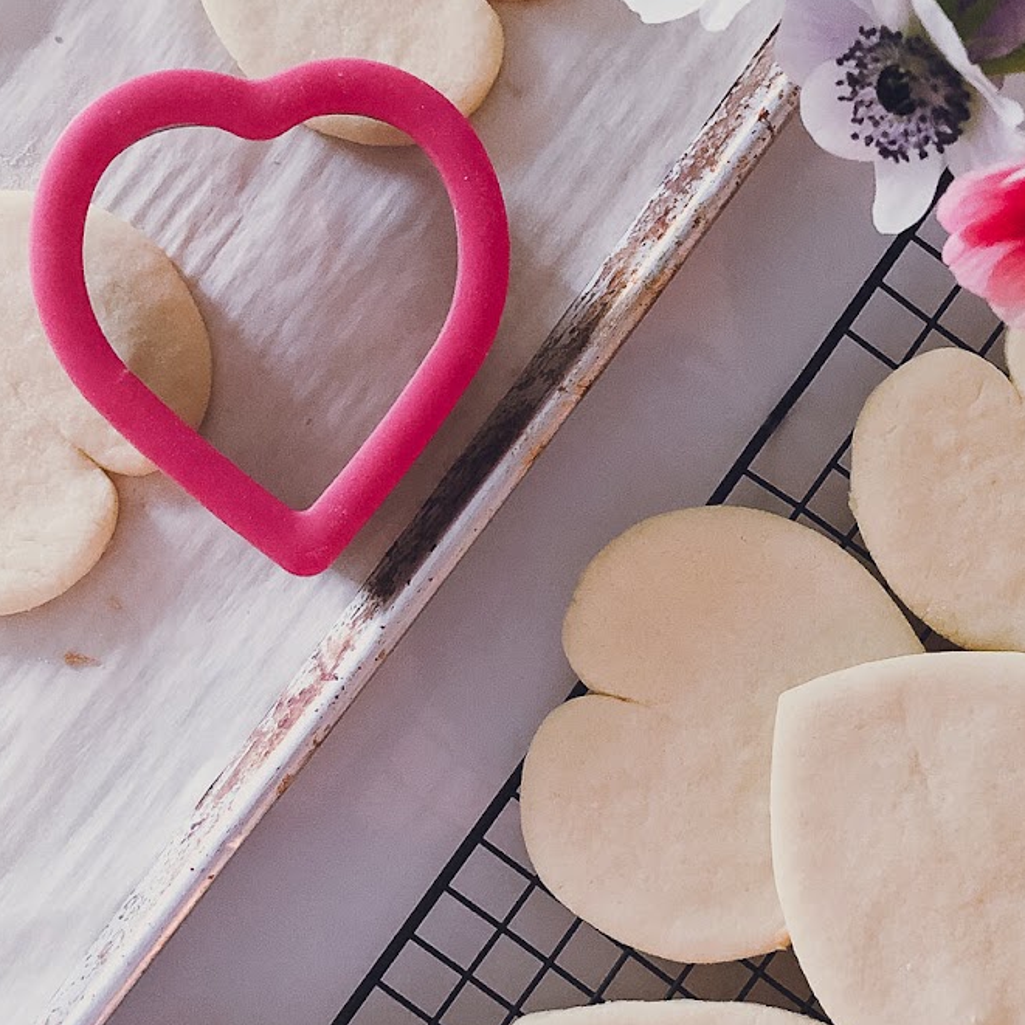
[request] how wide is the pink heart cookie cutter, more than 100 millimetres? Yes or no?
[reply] no
